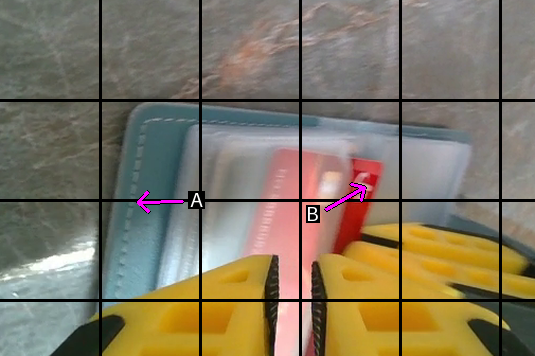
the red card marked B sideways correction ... Right: 2 cm.
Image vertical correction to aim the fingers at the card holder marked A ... Up.
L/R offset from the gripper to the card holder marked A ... Left: 4 cm.
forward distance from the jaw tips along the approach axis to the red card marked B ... 4 cm.
